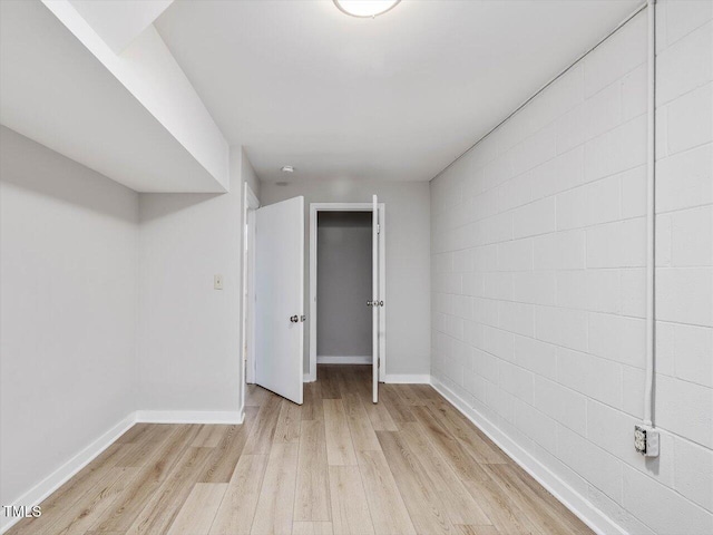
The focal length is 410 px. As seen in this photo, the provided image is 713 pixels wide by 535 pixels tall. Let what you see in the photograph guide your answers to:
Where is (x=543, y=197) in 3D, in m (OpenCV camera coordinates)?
(1.08, -0.40, 2.36)

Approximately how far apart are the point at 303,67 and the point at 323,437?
2460 mm

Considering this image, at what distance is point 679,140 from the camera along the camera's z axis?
1.49 m

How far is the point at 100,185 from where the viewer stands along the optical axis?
8.98 ft

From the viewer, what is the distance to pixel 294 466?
254 centimetres

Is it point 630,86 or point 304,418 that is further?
point 304,418

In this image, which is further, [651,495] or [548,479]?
[548,479]

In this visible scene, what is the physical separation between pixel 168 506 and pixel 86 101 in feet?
6.36

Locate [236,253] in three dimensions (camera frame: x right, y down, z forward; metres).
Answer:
(-0.98, -0.11, 3.32)

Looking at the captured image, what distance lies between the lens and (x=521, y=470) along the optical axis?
98.0 inches

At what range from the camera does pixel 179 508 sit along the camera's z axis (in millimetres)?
2072

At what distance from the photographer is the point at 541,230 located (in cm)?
237

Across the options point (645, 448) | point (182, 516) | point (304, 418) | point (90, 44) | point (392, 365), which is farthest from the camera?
point (392, 365)

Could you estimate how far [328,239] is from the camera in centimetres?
588

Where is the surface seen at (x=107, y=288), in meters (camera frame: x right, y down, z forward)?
(-1.76, 0.15, 2.87)

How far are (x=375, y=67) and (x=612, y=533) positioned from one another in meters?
2.47

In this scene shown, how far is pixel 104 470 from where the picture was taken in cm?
247

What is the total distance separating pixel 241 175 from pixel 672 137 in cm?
285

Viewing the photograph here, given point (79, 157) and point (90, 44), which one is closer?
point (90, 44)

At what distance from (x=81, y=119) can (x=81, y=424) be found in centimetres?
187

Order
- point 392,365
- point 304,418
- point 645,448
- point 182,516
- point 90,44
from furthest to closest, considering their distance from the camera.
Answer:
point 392,365 → point 304,418 → point 182,516 → point 645,448 → point 90,44

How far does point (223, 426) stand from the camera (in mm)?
3238

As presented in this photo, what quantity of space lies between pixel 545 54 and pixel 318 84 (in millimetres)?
1182
